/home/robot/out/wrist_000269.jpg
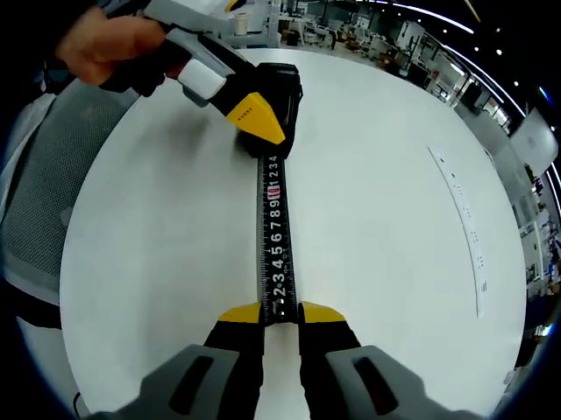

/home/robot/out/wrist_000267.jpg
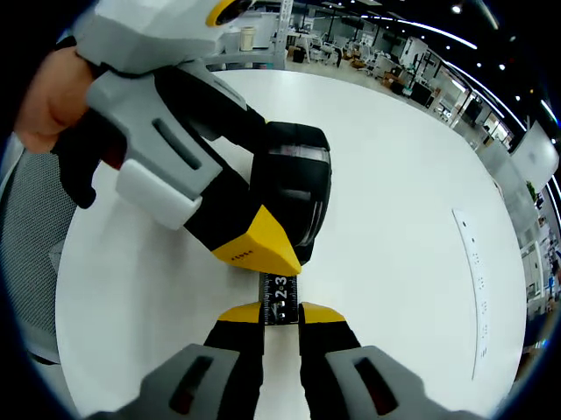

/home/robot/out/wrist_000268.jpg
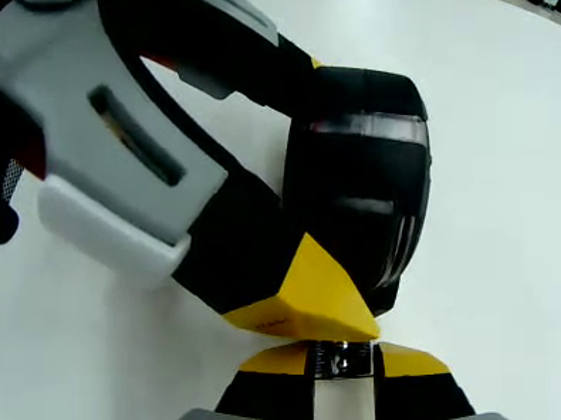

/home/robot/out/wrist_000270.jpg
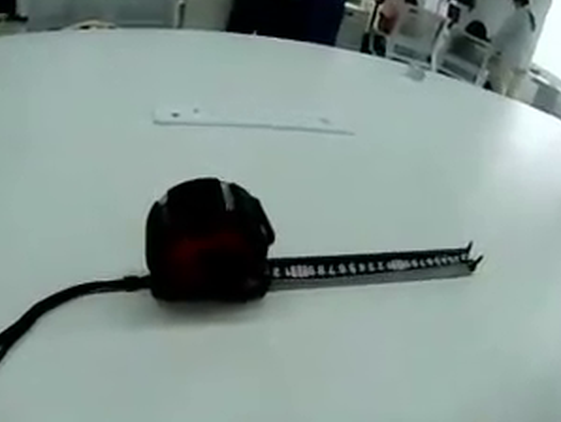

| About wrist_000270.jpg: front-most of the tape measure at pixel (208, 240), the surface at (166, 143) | tape measure at pixel (208, 240) |
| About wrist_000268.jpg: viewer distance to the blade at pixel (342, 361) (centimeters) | 10.8 |
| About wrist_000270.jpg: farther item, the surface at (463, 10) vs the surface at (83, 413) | surface at (463, 10) |
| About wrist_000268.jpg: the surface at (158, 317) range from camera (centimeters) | 14.1 |
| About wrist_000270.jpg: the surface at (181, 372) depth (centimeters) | 23.4 |
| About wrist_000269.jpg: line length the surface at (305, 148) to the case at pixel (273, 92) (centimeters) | 8.0 |
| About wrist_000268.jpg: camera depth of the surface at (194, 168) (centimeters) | 6.0 |
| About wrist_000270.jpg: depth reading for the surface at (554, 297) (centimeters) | 39.3 |
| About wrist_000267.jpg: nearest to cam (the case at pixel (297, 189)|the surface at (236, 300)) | case at pixel (297, 189) |
